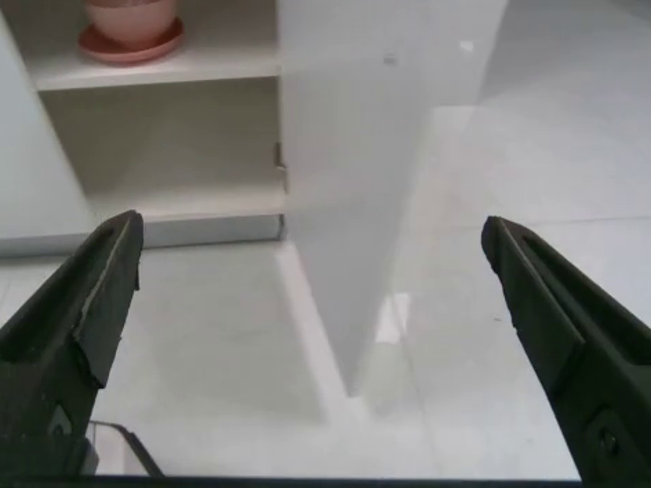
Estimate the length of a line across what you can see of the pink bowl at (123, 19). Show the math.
Physical span ~ 12.3 cm
Endpoints: (91, 19), (174, 19)
Apparent span = 174 - 91 = 83 px
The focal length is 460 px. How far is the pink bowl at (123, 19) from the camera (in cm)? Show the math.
Distance = focal length * physical span / apparent span = 460 * 12.3 / 83 = 68.2 cm
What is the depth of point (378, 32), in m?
0.369
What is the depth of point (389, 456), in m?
0.709
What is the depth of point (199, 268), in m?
0.962
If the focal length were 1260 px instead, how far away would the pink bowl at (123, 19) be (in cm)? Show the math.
Distance = focal length * physical span / apparent span = 1260 * 12.3 / 83 = 186.7 cm
